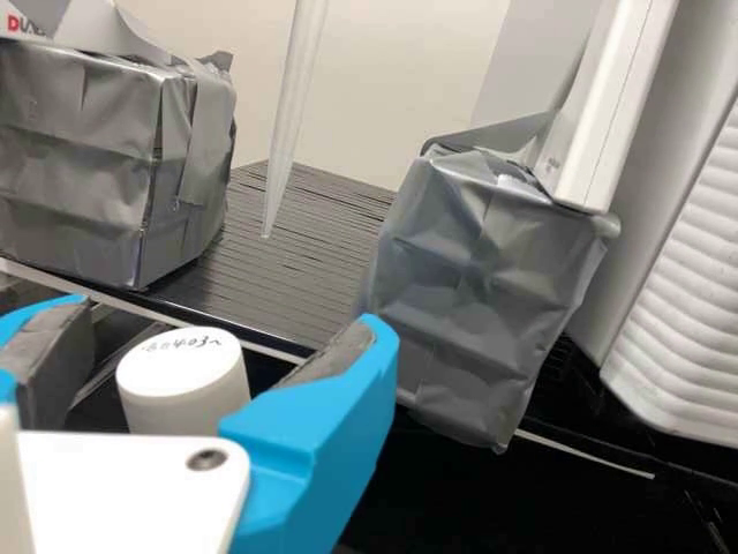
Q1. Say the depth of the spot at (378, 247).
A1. 21.4 centimetres.

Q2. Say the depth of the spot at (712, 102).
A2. 19.8 centimetres.

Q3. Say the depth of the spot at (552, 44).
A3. 32.6 centimetres.

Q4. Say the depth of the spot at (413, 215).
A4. 20.5 centimetres.

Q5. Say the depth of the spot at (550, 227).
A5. 19.7 centimetres.

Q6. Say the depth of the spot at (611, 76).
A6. 18.1 centimetres.

